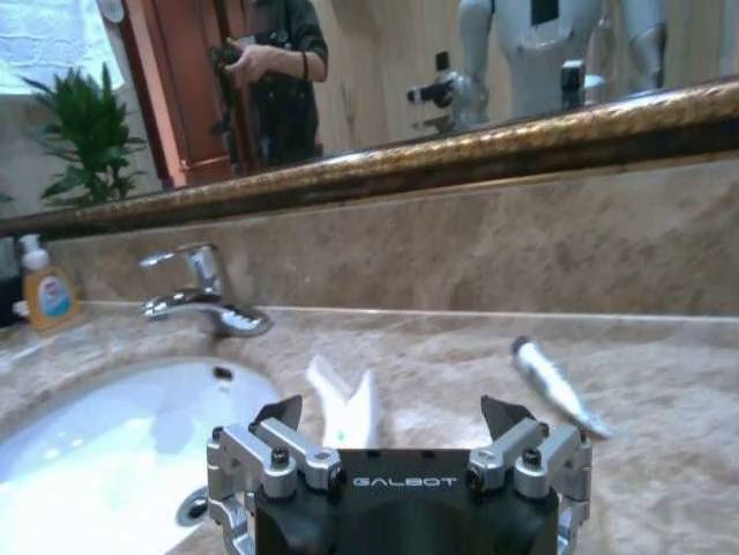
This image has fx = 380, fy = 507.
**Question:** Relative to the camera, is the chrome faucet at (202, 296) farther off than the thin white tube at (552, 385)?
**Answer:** yes

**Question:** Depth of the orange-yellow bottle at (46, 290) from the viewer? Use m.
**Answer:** about 0.871 m

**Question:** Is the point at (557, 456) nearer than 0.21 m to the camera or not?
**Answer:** yes

